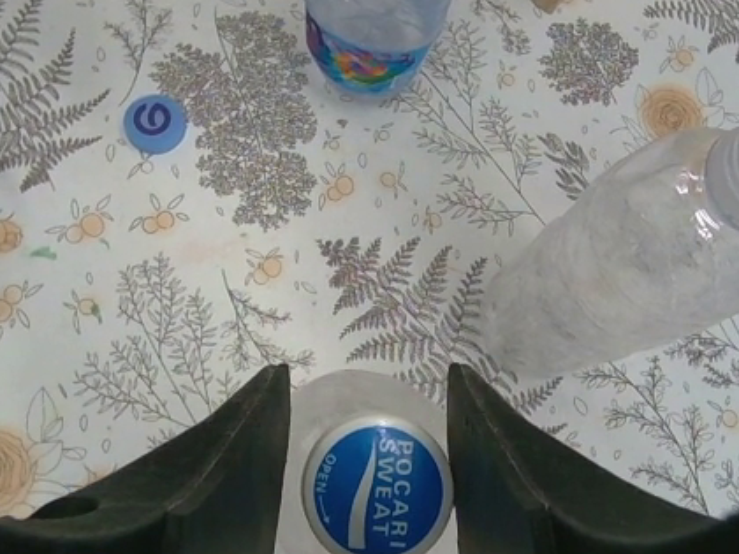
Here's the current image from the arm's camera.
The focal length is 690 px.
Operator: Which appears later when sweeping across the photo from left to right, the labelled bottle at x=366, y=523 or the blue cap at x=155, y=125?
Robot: The labelled bottle
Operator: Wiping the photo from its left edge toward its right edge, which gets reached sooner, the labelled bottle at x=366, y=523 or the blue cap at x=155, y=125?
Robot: The blue cap
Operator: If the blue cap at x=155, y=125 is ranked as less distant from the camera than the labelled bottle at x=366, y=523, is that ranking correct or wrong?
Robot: Wrong
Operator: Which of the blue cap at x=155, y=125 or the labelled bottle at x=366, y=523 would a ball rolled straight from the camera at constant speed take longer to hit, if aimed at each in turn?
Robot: The blue cap
